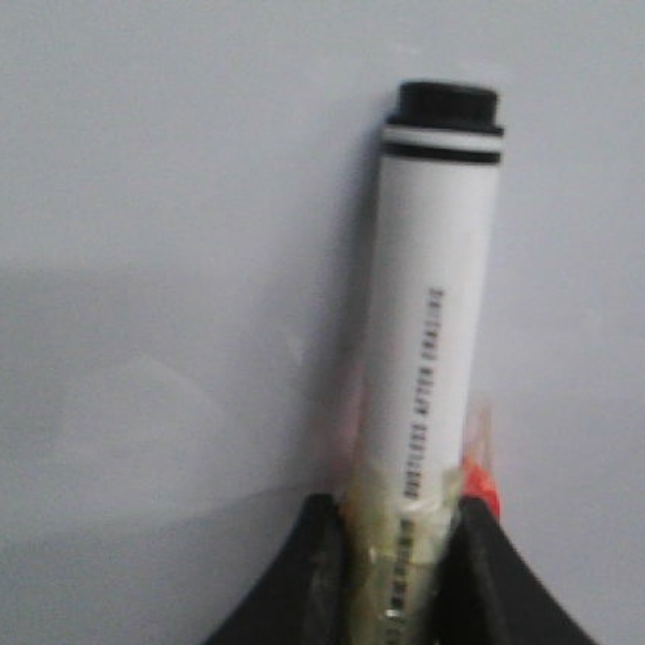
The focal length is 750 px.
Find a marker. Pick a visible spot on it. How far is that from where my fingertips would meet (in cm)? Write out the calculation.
Where the fingertips would meet: pixel (395, 552), depth ≈ 11.6 cm
Marker: pixel (443, 137), depth ≈ 9.0 cm
Ahead = object depth - fingertip depth = 9.0 - 11.6 = -2.6 cm
Right of the fingertips ≈ 0.6 cm
Down from the fingertips ≈ -5.7 cm
Distance = √(ahead² + right² + down²) = √((-2.6)² + 0.6² + (-5.7)²) = 6.3 cm
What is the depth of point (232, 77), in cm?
9.4
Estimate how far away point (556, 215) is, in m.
0.116
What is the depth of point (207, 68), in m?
0.093
